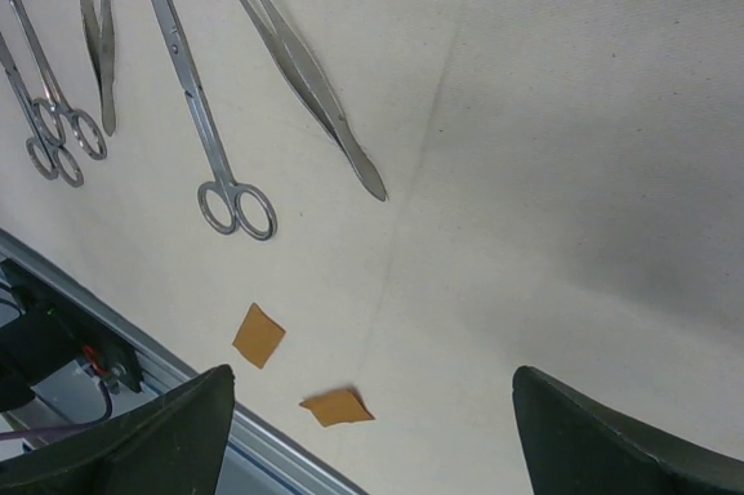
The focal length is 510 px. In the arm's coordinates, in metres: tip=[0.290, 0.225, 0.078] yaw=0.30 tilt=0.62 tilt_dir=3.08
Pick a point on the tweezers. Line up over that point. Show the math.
Tweezers: at (294, 59)
Where the gripper would land: (468, 275)
Offset right in the image: about -0.071 m
Offset up in the image: about 0.068 m
Image right, in the arm's axes = (cos(yaw), sin(yaw)) = (cos(0.30), sin(0.30)) = (0.955, 0.296)
Image up, in the arm's axes = (-sin(yaw), cos(yaw)) = (-0.296, 0.955)
Move = offset right * image right + offset up * image up = -0.071 * (0.955, 0.296) + 0.068 * (-0.296, 0.955) = (-0.088, 0.044) m
New position = tip + move = (0.290, 0.225) + (-0.088, 0.044) = (0.202, 0.269) m
Length of the move = sqrt((-0.088)^2 + 0.044^2) = 0.098 m
Lined up before the move (within 0.02 m)? 0.098 >= 0.02, so no
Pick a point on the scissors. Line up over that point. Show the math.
Scissors: at (226, 186)
Where the gripper would land: (468, 275)
Offset right in the image: about -0.128 m
Offset up in the image: about 0.005 m
Image right, in the arm's axes = (cos(yaw), sin(yaw)) = (cos(0.30), sin(0.30)) = (0.955, 0.296)
Image up, in the arm's axes = (-sin(yaw), cos(yaw)) = (-0.296, 0.955)
Move = offset right * image right + offset up * image up = -0.128 * (0.955, 0.296) + 0.005 * (-0.296, 0.955) = (-0.124, -0.033) m
New position = tip + move = (0.290, 0.225) + (-0.124, -0.033) = (0.166, 0.192) m
Length of the move = sqrt((-0.124)^2 + (-0.033)^2) = 0.128 m
Lined up before the move (within 0.02 m)? 0.128 >= 0.02, so no
